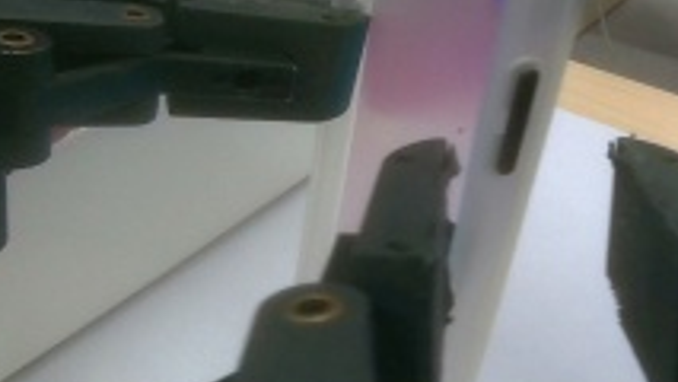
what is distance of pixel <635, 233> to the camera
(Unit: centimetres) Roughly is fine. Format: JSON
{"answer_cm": 8}
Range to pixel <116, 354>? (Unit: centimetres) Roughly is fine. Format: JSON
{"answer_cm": 31}
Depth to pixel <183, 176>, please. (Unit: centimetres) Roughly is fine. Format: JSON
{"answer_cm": 32}
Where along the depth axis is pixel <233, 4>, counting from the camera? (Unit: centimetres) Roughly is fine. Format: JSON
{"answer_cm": 13}
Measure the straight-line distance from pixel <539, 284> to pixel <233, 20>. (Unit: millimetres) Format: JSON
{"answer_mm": 226}
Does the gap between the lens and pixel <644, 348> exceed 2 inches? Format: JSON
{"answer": true}
